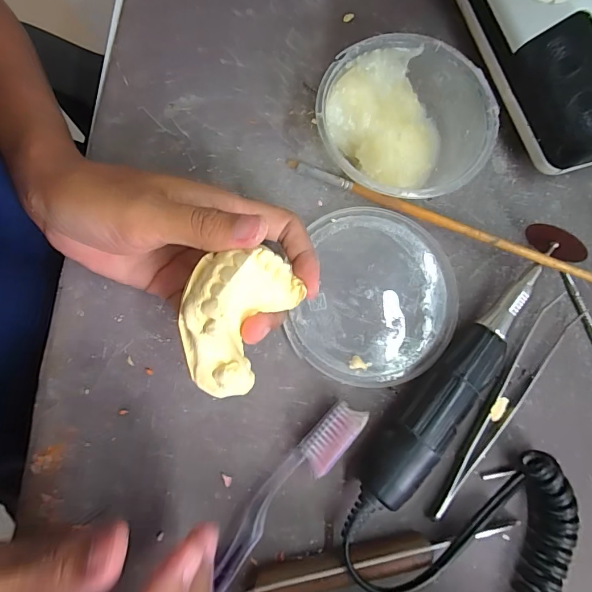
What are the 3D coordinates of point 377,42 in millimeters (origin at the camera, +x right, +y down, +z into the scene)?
(49, -153, 224)

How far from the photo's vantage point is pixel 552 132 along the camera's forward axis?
0.740 feet

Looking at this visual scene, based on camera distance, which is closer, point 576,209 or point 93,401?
point 93,401

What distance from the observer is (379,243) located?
0.252 m

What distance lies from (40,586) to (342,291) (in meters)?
0.185

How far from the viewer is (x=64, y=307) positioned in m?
0.238

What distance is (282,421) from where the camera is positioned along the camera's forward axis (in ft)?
0.797

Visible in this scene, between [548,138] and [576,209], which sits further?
[576,209]

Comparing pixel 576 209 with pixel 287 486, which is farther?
pixel 576 209

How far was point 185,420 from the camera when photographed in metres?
0.239

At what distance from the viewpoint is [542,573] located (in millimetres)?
233

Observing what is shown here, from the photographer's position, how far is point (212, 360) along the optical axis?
17.6 centimetres

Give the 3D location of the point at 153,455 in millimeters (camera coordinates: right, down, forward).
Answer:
(-81, 87, 237)

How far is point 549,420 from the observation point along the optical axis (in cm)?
25.2

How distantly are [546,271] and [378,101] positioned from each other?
149 mm

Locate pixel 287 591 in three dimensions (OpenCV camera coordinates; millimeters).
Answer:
(-6, 142, 223)

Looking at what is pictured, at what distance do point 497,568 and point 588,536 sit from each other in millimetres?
54

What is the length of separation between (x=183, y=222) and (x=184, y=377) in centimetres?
10.8

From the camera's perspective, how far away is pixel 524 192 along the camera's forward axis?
0.859ft

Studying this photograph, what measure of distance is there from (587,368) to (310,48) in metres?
0.268

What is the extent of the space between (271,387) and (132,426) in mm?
82
